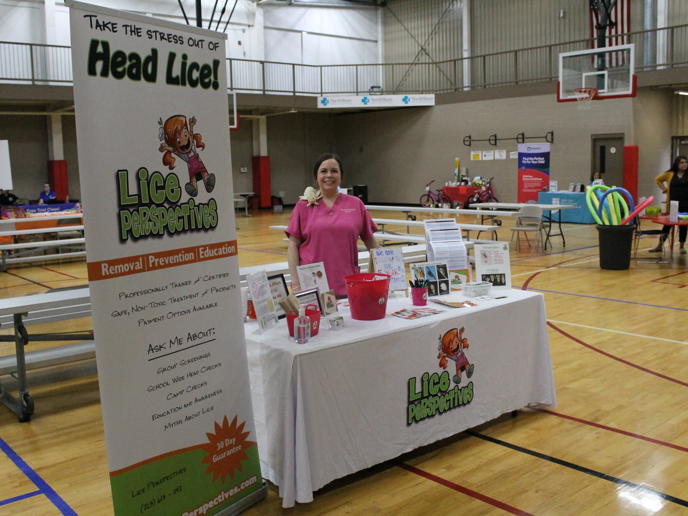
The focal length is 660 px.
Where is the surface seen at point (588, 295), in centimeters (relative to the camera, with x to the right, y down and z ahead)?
(268, 42, 718)

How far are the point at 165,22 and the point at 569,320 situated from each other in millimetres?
4802

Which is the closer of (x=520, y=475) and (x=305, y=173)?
(x=520, y=475)

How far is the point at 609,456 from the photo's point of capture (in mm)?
3272

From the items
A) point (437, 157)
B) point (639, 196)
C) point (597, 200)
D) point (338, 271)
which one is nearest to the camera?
point (338, 271)

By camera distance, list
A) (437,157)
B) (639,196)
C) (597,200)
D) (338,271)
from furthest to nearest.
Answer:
1. (437,157)
2. (639,196)
3. (597,200)
4. (338,271)

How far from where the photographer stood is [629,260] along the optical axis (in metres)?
8.75

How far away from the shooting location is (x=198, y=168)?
8.63 ft

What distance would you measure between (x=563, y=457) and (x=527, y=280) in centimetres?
500

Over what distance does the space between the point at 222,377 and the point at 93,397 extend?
2.13m

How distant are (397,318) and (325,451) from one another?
78 cm

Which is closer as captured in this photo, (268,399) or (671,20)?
(268,399)

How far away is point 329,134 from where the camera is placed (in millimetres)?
24392

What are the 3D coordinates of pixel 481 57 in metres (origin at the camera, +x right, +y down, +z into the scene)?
(4.11, -5.97, 19.54)

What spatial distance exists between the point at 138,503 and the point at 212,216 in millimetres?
1136

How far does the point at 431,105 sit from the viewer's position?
19932 mm

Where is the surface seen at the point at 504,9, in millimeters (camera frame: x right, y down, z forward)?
(4792, -7400, 19552)

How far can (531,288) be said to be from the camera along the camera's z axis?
763 cm

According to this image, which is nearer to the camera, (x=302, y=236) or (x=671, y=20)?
(x=302, y=236)

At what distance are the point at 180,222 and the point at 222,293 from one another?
38 cm

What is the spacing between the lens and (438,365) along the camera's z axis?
329cm

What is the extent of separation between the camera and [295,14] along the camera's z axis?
21.8 meters

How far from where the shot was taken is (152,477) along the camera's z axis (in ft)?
8.07
